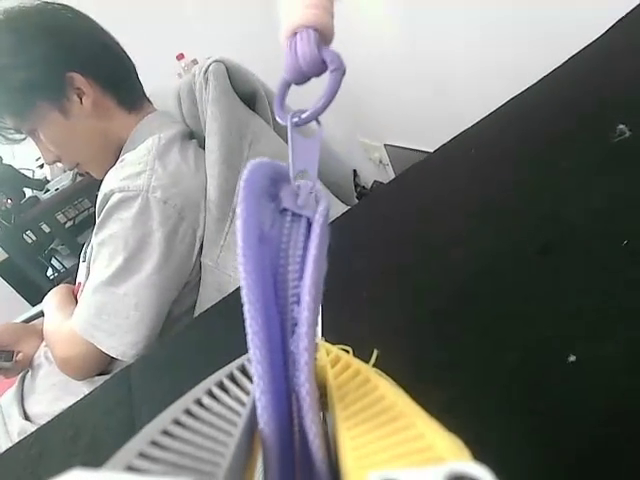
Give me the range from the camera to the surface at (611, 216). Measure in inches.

approx. 13.1 in

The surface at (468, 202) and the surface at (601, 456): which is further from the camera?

the surface at (468, 202)

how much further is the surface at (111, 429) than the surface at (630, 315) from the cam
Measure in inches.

approx. 5.3 in

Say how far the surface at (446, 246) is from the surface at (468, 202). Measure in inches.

approx. 2.3 in

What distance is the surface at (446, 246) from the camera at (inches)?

approx. 15.4 in

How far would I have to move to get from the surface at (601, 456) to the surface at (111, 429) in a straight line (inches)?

approx. 14.7 in

